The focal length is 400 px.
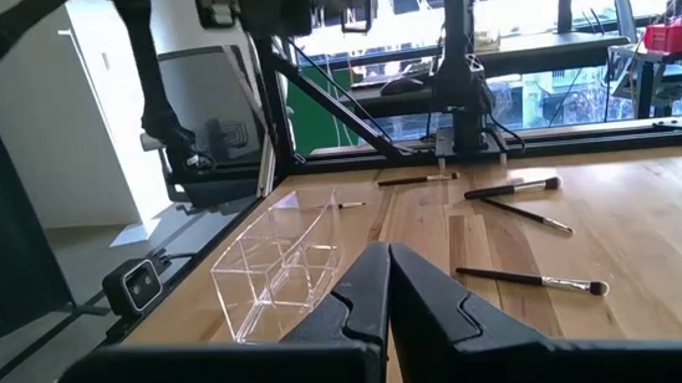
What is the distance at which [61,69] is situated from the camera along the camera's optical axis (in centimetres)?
245.6

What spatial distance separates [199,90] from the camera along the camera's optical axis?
2.364 metres

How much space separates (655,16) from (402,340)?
2960 mm

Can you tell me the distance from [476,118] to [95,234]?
3218mm

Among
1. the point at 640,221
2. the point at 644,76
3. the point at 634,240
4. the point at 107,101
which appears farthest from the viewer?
the point at 107,101

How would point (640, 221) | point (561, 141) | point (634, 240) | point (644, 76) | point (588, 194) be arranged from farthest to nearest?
1. point (644, 76)
2. point (561, 141)
3. point (588, 194)
4. point (640, 221)
5. point (634, 240)

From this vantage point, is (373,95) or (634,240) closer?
(634,240)

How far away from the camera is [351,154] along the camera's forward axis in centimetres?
85.0

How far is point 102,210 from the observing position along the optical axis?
288.0 centimetres

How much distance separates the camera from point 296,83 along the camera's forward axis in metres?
0.759

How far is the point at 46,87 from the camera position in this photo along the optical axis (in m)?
2.518

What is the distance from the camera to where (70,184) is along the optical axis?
281.5 centimetres

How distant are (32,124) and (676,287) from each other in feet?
10.752

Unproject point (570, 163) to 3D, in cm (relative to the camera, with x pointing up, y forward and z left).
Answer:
(4.6, 65.0, -37.8)

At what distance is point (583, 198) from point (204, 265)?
50.4 cm

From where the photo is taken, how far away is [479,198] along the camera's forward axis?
1.902 feet

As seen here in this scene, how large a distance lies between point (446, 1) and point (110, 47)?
2577 millimetres

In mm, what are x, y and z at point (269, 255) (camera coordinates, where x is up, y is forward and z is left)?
(-83, 526, 92)

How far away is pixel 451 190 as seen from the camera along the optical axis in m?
0.622

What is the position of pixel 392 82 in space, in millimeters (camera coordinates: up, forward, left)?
(348, 1286, -166)

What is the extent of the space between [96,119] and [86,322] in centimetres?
125.0

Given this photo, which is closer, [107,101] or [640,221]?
[640,221]

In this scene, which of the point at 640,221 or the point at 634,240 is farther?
the point at 640,221
